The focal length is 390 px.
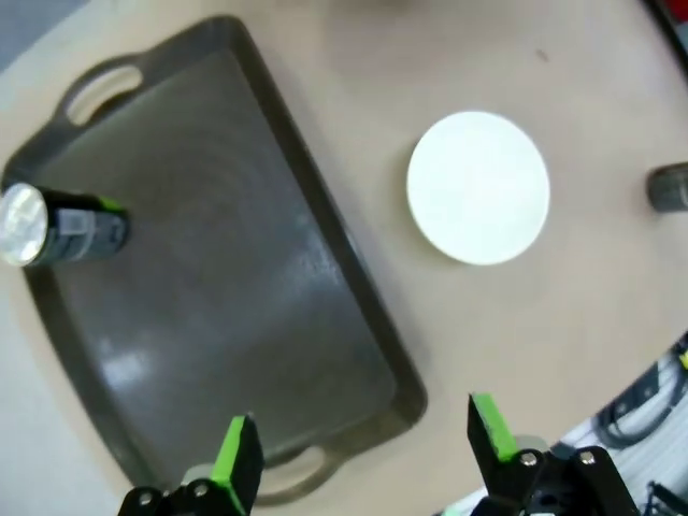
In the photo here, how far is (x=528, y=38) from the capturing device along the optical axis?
1.017 ft

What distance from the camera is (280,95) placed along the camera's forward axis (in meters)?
0.28

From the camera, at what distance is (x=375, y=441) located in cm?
30.0

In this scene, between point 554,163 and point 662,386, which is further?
point 662,386

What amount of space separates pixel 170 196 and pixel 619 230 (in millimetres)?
422

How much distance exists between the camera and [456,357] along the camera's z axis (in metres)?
0.32

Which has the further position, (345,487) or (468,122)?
(345,487)

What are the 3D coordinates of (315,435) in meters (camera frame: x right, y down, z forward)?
(-0.024, 0.149, 0.316)

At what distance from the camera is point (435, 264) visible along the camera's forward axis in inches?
12.43

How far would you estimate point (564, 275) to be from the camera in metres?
0.32

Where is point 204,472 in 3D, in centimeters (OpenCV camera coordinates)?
(-3.8, 5.7, 9.2)

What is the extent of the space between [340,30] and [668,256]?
0.41m

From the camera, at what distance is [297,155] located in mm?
297

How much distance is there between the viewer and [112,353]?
0.999ft

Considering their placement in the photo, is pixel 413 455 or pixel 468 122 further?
pixel 413 455

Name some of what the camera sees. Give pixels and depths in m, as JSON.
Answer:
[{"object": "dark can", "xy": [59, 226], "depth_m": 0.200}, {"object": "white bowl", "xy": [478, 186], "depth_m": 0.267}]

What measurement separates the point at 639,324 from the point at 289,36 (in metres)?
0.45

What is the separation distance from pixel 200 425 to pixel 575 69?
49.9 centimetres
